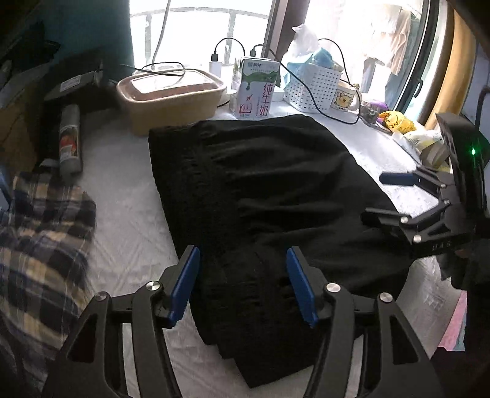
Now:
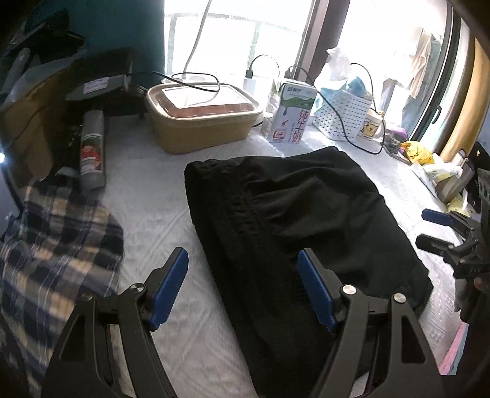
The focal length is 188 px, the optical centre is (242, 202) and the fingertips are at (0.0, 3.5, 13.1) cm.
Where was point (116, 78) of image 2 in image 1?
[87, 74]
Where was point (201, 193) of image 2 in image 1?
[160, 156]
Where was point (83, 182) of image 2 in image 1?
[62, 169]
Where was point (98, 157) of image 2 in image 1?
[74, 145]
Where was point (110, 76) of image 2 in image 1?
[82, 73]
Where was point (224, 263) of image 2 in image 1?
[183, 224]
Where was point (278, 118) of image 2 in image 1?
[242, 94]
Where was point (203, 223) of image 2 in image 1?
[166, 189]
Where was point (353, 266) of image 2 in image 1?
[331, 235]
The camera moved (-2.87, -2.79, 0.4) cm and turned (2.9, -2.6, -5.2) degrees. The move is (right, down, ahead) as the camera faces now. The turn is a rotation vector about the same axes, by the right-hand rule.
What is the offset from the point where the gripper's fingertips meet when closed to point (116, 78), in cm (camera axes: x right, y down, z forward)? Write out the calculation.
Same point in image 1: (87, 74)
Lens distortion: too large to triangulate
Depth ≈ 14.3 cm
Right of the camera ≈ -14.6 cm
Down from the camera ≈ -14.3 cm
Offset = (right, down, depth) − fingertips = (-14.6, -14.3, 14.3) − (0.0, 3.5, 13.1) = (-14.6, -17.8, 1.2) cm
Would closing now pinch that exact spot? no
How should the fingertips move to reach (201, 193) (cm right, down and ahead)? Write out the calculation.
Same point in image 1: (160, 156)
Lens distortion: too large to triangulate
Depth ≈ 16.1 cm
Right of the camera ≈ -3.7 cm
Down from the camera ≈ -0.8 cm
Offset = (right, down, depth) − fingertips = (-3.7, -0.8, 16.1) − (0.0, 3.5, 13.1) = (-3.7, -4.3, 3.0) cm
Would closing now pinch that exact spot? no
